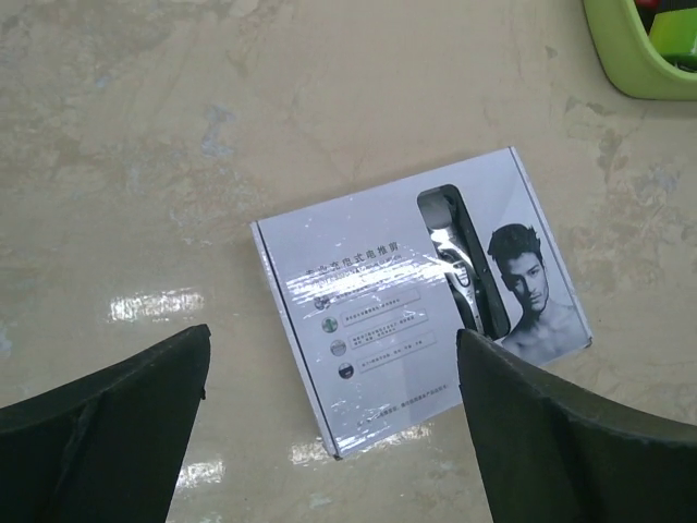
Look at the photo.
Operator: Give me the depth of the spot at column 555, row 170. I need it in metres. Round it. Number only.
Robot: 0.50
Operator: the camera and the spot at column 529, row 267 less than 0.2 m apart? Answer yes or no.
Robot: No.
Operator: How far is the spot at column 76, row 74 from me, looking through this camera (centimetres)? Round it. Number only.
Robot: 41
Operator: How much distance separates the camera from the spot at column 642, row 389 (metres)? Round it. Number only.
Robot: 0.48
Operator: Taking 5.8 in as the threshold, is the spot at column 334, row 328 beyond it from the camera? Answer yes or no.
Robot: Yes.
